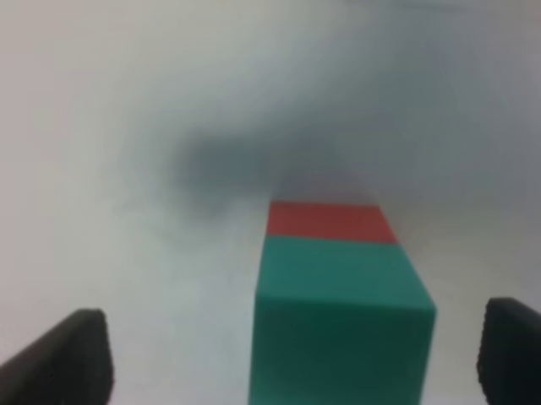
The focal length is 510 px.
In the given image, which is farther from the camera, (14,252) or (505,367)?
(14,252)

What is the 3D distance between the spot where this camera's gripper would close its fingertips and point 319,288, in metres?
0.013

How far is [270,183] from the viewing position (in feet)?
0.589

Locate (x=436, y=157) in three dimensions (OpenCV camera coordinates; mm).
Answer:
(56, -16, 176)

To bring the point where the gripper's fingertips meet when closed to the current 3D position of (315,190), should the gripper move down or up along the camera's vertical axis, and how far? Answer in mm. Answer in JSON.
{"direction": "up", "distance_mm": 34}

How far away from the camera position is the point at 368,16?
16.3cm

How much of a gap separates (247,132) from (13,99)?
0.080m

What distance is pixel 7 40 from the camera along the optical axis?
6.71 inches

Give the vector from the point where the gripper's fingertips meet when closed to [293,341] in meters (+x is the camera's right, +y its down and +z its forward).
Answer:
(0.003, 0.002, 0.000)

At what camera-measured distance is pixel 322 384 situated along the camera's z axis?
123 mm

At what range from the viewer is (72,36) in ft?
0.549

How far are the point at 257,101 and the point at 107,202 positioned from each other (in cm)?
6.4

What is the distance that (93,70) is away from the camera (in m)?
0.170

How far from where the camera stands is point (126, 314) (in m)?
0.196

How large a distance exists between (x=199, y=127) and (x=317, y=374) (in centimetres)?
9.1

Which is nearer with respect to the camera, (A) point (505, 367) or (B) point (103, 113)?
(A) point (505, 367)

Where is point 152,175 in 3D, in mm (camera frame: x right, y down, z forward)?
(-42, -10, 180)

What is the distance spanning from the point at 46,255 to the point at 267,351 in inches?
4.22

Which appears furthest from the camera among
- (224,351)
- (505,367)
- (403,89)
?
(224,351)

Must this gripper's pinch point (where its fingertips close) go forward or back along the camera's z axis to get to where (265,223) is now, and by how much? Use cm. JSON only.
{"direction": "forward", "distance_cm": 6.3}

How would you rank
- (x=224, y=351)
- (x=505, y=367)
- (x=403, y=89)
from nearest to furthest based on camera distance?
(x=505, y=367) → (x=403, y=89) → (x=224, y=351)

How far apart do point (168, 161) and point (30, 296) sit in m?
0.075

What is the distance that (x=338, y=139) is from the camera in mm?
175

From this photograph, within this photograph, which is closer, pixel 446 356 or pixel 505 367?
pixel 505 367

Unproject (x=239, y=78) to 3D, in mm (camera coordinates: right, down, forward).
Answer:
(-11, -41, 169)

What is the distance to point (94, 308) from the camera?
0.640 ft

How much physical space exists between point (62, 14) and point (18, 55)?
2.1 cm
